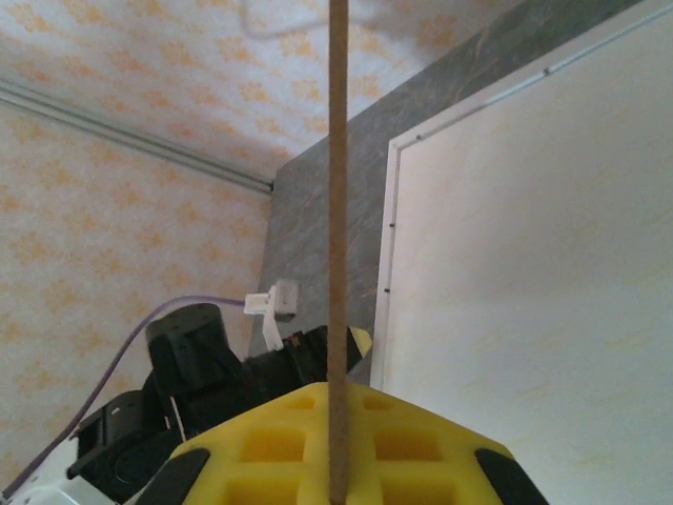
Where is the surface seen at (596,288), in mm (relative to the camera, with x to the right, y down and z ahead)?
(201, 31, 321)

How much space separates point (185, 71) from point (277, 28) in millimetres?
189

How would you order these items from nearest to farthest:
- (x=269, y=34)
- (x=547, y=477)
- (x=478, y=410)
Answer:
(x=547, y=477)
(x=478, y=410)
(x=269, y=34)

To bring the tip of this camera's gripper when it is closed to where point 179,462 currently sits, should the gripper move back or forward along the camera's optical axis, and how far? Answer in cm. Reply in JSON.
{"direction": "back", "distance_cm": 3.3}

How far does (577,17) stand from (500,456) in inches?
18.32

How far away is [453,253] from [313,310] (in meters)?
0.283

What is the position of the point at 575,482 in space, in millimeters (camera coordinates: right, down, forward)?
(174, 172, 301)

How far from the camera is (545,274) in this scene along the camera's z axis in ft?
1.176

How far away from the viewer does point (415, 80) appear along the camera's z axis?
0.583 metres

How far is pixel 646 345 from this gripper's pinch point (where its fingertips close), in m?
0.289

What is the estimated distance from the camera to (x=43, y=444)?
0.684 m

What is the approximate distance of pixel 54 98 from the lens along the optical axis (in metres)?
0.746

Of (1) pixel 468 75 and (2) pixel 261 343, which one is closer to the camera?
(1) pixel 468 75

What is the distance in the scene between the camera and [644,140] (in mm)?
319

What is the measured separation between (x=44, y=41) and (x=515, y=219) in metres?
0.711

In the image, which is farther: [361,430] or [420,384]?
[420,384]

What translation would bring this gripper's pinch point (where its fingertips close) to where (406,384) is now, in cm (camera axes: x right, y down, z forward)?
(7.3, 11.7, 36.7)

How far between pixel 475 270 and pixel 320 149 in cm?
45.2

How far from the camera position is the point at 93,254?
0.772m

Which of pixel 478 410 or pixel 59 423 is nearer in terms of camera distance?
pixel 478 410

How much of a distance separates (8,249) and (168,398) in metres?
0.562

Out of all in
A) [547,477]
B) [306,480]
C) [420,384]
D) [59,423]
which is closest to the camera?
[306,480]

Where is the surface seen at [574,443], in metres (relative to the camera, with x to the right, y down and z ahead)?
(0.177, 0.147, 0.307)

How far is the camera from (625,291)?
304mm

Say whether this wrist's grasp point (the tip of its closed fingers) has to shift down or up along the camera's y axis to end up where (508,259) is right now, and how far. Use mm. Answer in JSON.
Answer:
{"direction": "up", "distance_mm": 25}

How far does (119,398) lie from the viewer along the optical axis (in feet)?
1.280

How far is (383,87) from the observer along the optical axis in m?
0.625
